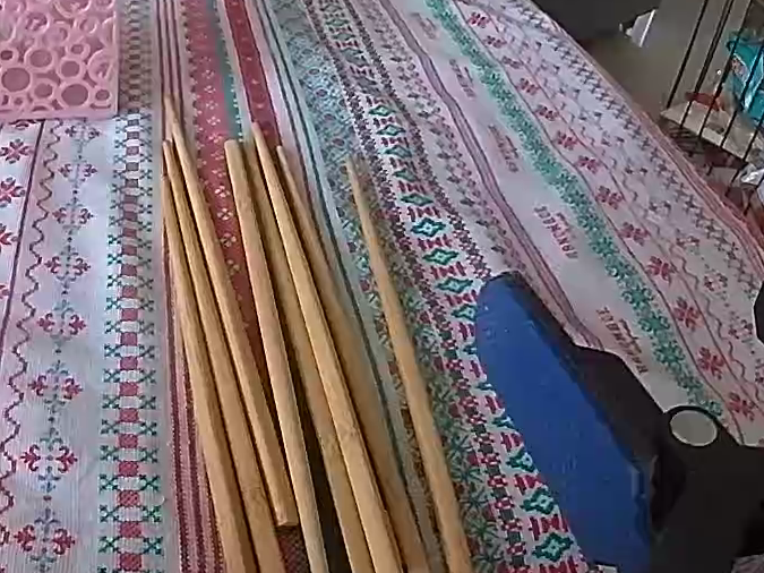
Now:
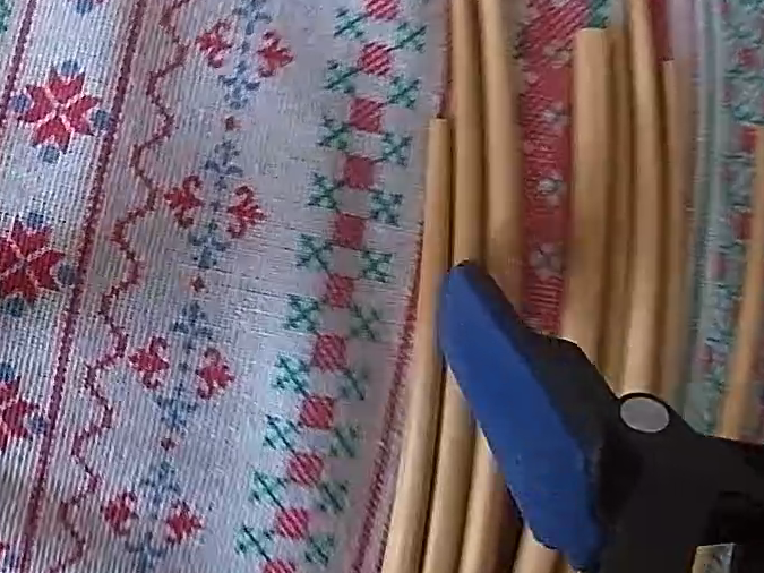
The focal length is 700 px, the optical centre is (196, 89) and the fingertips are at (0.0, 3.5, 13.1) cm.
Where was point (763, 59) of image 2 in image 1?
[350, 141]
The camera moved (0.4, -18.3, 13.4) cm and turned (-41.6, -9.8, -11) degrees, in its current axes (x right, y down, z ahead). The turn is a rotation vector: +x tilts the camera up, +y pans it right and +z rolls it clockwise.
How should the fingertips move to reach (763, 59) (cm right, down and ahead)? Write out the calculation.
In image 1: (350, 141)
Lens distortion: large, but it mostly cancels out here
With the camera's turn undone = (350, 141) rotated by (41.6, 9.8, 11) degrees = (585, -400)
Disparity in y = -400 − 59 = -459 px
Pixels from centre = -400 − 89 = -489 px
Depth = (focal length × move down − pixels from centre × move ahead) ÷ disparity = (700 × (-18.3) − (-489) × 13.4) ÷ (-459) = (-12810 − (-6552.6)) ÷ (-459) = -6257.4 ÷ (-459) = 13.6 cm
Right of the camera ≈ 14.6 cm
Down from the camera ≈ -0.8 cm
Offset = (right, down, depth) − fingertips = (14.6, -0.8, 13.6) − (0.0, 3.5, 13.1) = (14.6, -4.3, 0.5) cm
Between the fingers? no
